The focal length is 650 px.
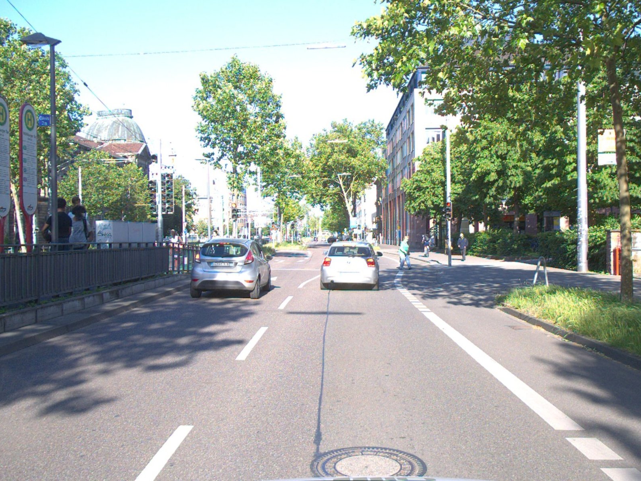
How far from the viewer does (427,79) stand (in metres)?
11.8

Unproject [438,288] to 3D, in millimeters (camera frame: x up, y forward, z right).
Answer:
(-1435, 19992, 3662)

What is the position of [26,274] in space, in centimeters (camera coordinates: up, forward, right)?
(-50, 1034, -459)

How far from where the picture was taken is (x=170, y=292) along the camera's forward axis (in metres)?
16.7

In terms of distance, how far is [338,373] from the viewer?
290 inches

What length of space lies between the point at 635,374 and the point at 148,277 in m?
13.2

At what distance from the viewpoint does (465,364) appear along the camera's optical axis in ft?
26.2

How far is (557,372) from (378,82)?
6.37 metres

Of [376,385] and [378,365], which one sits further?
[378,365]

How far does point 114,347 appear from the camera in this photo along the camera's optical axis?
9170 millimetres

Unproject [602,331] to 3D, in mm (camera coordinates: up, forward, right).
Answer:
(-1272, 9319, 4133)

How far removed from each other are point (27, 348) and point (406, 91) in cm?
738

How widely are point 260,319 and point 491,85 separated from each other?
6375 mm

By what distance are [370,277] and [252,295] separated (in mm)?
4196

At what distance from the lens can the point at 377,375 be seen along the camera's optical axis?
7.32 m

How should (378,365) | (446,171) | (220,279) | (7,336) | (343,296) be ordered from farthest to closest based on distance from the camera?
(446,171) → (343,296) → (220,279) → (7,336) → (378,365)

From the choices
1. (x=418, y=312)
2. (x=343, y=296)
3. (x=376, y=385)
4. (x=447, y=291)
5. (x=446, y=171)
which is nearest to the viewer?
(x=376, y=385)

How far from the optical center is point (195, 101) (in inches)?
1556

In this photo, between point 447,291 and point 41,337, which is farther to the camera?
point 447,291

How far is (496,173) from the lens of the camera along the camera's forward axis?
39.5 meters

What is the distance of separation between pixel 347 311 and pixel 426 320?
2.04 meters

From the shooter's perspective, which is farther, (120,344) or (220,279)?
(220,279)

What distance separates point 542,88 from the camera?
1391 centimetres
